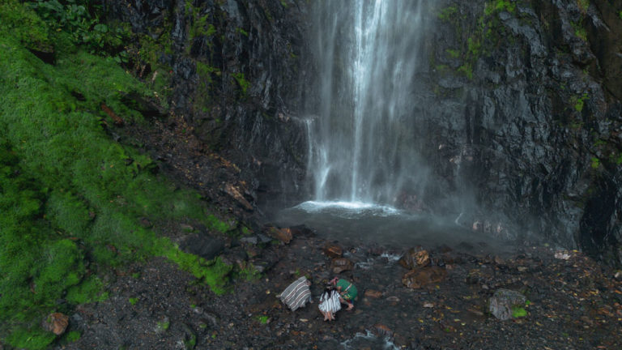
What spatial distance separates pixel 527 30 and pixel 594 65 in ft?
11.5

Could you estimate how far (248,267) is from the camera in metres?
9.19

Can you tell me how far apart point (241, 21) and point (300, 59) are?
441cm

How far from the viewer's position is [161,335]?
6.68m

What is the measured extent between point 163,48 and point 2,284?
12260 millimetres

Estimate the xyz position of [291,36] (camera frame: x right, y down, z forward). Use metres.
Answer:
(-1.21, -8.86, 19.11)

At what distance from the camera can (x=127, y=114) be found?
12.1 metres

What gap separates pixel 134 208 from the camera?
896 cm

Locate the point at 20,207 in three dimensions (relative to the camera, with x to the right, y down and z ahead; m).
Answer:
(-7.00, 0.79, 7.23)

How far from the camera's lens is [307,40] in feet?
65.0

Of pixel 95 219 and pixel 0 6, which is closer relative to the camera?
pixel 95 219

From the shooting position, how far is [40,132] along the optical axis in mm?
8773

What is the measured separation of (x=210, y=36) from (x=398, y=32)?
38.6 ft

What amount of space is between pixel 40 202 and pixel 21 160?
1610mm

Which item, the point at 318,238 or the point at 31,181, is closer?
the point at 31,181

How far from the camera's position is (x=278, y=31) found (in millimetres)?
18391

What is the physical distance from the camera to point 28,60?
1019 centimetres

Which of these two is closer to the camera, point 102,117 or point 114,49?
point 102,117

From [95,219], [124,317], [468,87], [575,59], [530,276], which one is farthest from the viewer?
[468,87]

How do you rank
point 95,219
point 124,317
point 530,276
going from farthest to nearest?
point 530,276, point 95,219, point 124,317

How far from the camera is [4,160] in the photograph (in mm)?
7734

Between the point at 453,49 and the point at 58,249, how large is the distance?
791 inches

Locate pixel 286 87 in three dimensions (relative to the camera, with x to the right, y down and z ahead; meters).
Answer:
(-1.51, -5.31, 18.27)
